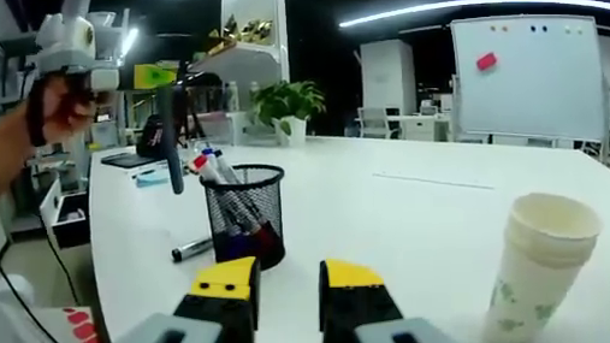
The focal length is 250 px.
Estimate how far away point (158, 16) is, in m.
3.678
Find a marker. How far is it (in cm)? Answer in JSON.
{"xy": [201, 246], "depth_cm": 27.0}
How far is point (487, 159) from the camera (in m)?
0.595
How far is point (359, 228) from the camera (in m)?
0.319
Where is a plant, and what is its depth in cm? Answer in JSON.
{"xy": [284, 99], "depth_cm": 109.0}
